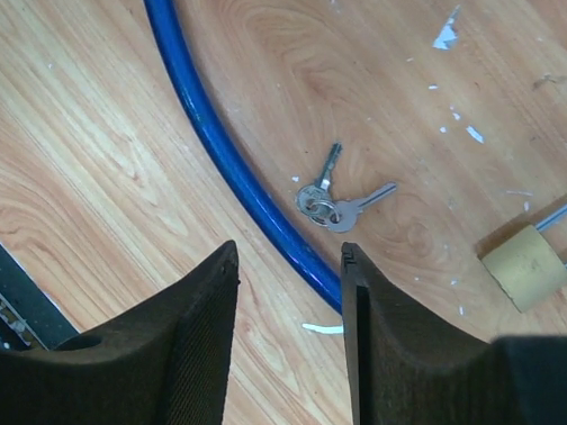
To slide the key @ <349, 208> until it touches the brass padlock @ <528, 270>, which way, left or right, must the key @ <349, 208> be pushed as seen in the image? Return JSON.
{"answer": "right"}

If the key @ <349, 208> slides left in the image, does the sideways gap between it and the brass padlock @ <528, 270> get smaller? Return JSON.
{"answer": "no"}

